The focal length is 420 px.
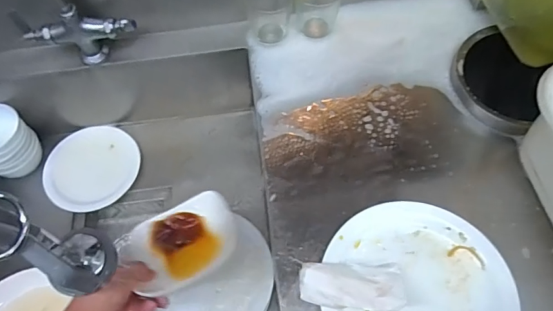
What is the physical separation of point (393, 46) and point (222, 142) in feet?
1.230

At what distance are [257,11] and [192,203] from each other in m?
0.340

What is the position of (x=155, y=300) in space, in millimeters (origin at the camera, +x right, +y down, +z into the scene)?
(-153, 183, 529)

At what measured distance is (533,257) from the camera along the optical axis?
0.554m

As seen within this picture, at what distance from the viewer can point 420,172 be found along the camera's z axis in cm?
62.5

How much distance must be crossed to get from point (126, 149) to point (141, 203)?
0.119 m

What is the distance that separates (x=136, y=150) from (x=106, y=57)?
200mm

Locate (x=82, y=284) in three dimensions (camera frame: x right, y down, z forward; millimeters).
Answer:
(-164, 109, 353)

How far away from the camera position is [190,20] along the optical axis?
0.767m

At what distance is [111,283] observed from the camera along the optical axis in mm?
510

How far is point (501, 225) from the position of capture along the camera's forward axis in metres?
0.570

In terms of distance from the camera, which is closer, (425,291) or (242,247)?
(425,291)

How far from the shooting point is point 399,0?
0.744 m

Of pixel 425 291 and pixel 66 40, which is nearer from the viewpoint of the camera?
pixel 425 291

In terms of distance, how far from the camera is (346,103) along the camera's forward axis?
688 mm

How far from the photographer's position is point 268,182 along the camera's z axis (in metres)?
0.619

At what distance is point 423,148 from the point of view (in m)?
0.638

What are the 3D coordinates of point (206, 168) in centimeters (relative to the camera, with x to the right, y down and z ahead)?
(-14.2, 2.6, 85.1)

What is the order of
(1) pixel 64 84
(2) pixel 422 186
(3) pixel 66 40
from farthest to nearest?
(1) pixel 64 84 > (3) pixel 66 40 > (2) pixel 422 186

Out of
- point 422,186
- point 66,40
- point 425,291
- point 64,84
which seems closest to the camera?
point 425,291

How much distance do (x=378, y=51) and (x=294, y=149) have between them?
0.235 metres

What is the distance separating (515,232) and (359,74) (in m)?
0.333
